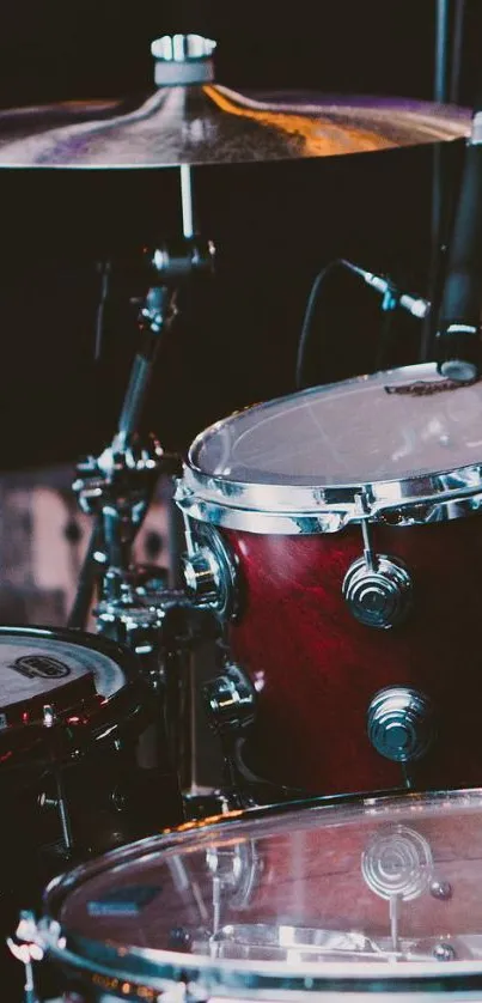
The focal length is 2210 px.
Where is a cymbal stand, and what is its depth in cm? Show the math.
Location: (127, 511)
Endpoints: (184, 166), (184, 789)
Span in pixels = 789 − 166 = 623 px
Actual span ≈ 43.9 cm
Depth = focal length × actual span ÷ span in pixels = 2210 × 43.9 ÷ 623 = 155.7 cm
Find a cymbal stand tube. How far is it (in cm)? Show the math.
Location: (187, 201)
Endpoints: (184, 164), (189, 238)
Span in pixels = √((189 − 184)² + (238 − 164)²) = 74 px
Actual span ≈ 5.3 cm
Depth = focal length × actual span ÷ span in pixels = 2210 × 5.3 ÷ 74 = 158.3 cm
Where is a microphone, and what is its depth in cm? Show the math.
Location: (392, 291)
Endpoints: (345, 262), (427, 312)
Span in pixels = √((427 − 345)² + (312 − 262)²) = 96 px
Actual span ≈ 6.5 cm
Depth = focal length × actual span ÷ span in pixels = 2210 × 6.5 ÷ 96 = 149.6 cm
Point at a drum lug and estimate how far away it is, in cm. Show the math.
Location: (377, 584)
Endpoints: (362, 498), (385, 630)
Span in pixels = √((385 − 362)² + (630 − 498)²) = 134 px
Actual span ≈ 7.7 cm
Depth = focal length × actual span ÷ span in pixels = 2210 × 7.7 ÷ 134 = 127.0 cm
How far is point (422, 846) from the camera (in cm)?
104.5
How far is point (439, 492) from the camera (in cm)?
126.2
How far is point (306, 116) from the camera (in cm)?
142.6
